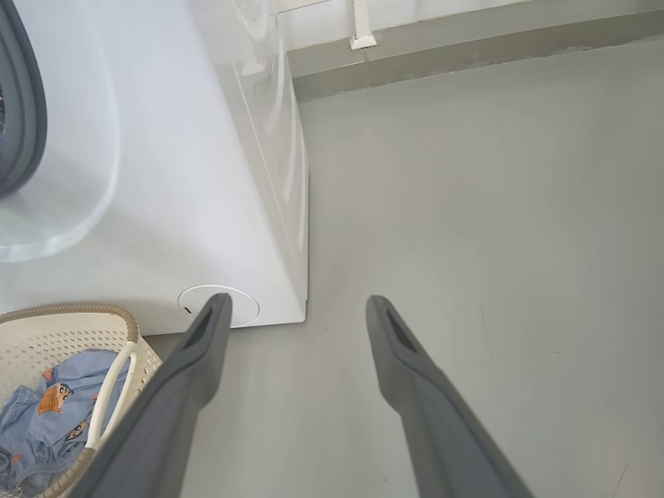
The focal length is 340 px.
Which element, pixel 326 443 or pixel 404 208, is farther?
pixel 404 208

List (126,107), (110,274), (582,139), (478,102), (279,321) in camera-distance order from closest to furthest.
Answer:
1. (126,107)
2. (110,274)
3. (279,321)
4. (582,139)
5. (478,102)

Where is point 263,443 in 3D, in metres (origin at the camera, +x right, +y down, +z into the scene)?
(-0.078, 0.223, 0.382)

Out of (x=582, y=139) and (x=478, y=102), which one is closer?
(x=582, y=139)

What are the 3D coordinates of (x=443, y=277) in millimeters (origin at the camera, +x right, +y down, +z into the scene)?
(152, 40, 501)

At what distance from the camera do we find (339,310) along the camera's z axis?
48.5 cm

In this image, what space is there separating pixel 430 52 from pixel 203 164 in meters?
0.862

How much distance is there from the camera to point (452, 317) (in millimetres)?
457

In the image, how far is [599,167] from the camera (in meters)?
0.605

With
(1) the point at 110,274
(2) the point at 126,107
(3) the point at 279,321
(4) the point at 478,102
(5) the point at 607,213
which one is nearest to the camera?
(2) the point at 126,107

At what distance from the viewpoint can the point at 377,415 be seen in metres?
0.390

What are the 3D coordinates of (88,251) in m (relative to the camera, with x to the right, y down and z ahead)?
(-0.260, 0.003, 0.333)

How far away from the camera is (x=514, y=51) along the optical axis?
922 millimetres

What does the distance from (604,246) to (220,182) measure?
510 millimetres

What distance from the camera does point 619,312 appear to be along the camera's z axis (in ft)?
1.423

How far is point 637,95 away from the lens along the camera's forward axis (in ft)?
2.394

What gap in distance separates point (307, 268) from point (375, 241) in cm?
13.1

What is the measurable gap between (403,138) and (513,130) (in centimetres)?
20.8

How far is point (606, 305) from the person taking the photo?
1.449 feet

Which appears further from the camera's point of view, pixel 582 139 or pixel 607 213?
pixel 582 139

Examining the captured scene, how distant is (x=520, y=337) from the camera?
0.429 meters

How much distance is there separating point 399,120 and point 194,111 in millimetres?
665

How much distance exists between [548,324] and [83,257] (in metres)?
0.540
